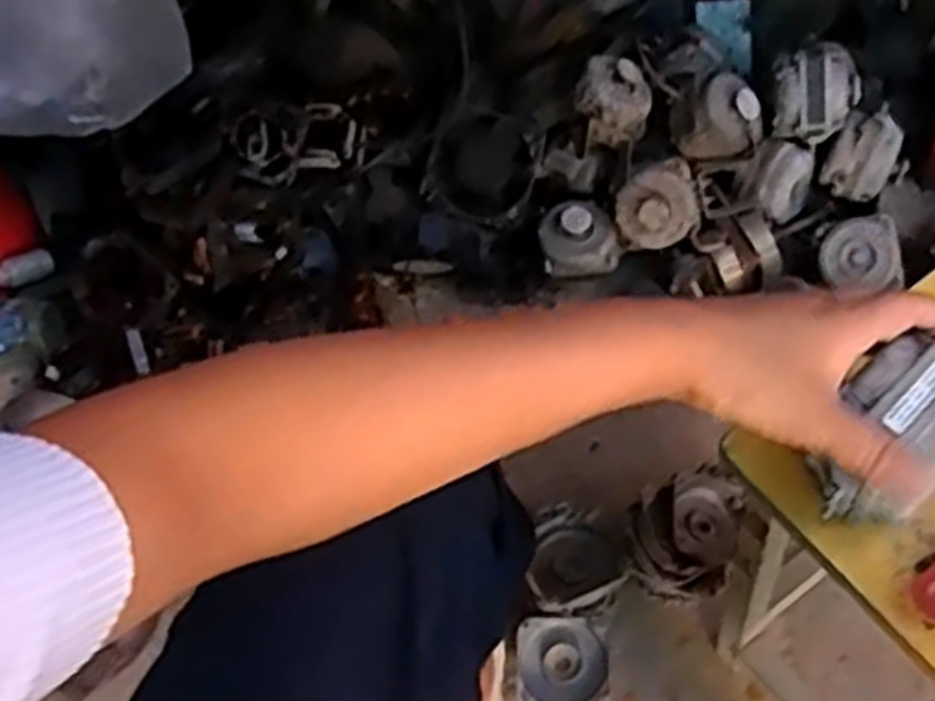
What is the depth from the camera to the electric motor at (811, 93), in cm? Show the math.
Edge pixels: (815, 42), (815, 144)
Real span across the view ≈ 10.2 cm
Span in the image = 144 - 42 = 102 px
Focal length ≈ 1060 px
Depth = focal length · real span / span in the image = 1060 · 10.2 / 102 = 106.0 cm
